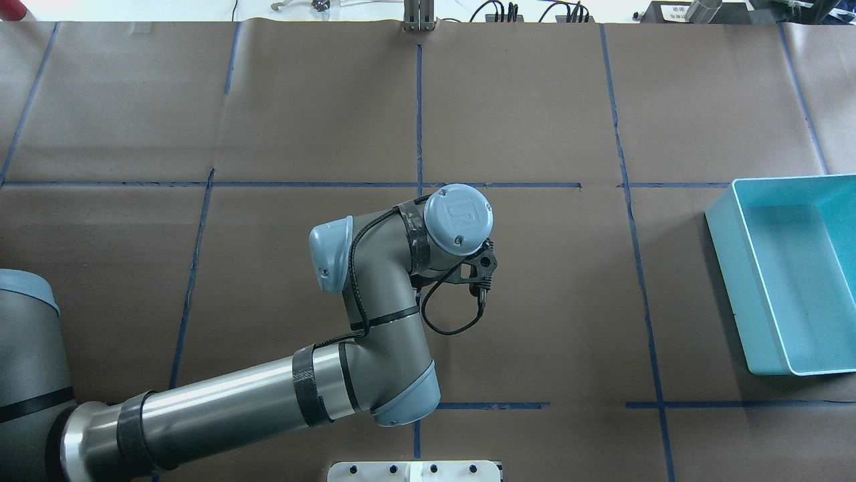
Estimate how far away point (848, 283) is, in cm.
82.9
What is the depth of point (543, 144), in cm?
93.2
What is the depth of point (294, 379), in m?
0.463
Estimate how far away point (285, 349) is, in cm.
78.9
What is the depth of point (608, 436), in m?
0.742
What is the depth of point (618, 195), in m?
0.893
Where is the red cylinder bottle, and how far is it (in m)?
(10, 10), 1.141 m
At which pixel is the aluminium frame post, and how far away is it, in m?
(418, 15), 0.991 m
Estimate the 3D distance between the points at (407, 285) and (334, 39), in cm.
74.2
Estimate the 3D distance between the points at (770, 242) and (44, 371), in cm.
108.4
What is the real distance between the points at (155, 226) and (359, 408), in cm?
61.0
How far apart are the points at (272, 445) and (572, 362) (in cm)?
50.3
